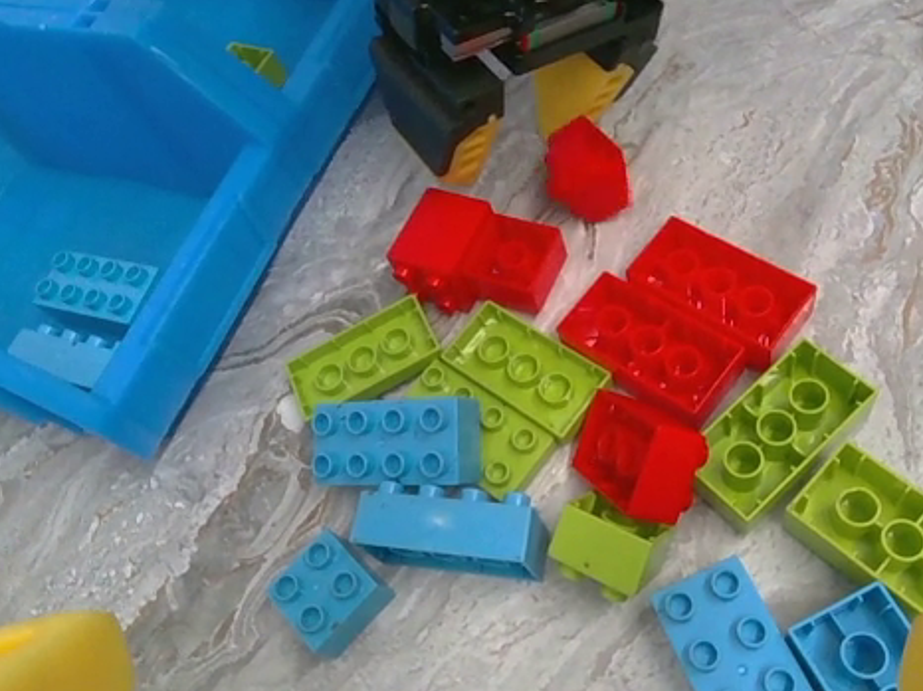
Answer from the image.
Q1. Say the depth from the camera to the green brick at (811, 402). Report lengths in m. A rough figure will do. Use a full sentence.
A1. The green brick at (811, 402) sits 0.27 m from the camera.

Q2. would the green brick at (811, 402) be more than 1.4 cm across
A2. Yes.

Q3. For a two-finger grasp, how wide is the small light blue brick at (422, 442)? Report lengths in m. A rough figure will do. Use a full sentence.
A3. The width across the small light blue brick at (422, 442) works out to 0.03 m.

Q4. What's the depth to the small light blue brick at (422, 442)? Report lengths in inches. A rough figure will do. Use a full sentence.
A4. The z-distance from the camera to the small light blue brick at (422, 442) is 11 in.

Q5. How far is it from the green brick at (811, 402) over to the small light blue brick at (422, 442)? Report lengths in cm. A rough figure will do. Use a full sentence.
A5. The green brick at (811, 402) and the small light blue brick at (422, 442) are 14 cm apart.

